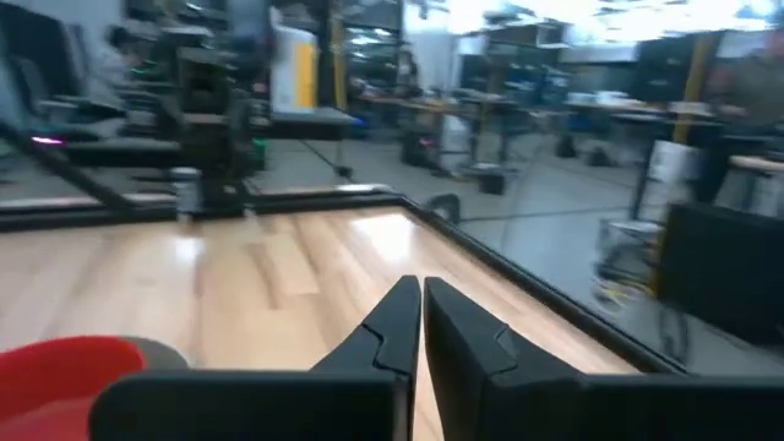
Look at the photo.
wrist-cam vertical offset from the gripper axis to the red bowl located at (58, 371)	Down 13.1 centimeters
the red bowl located at (58, 371) left/right from fingers	Left 23.2 centimeters
fingertips to the red bowl located at (58, 371) along approach axis	11.6 centimeters
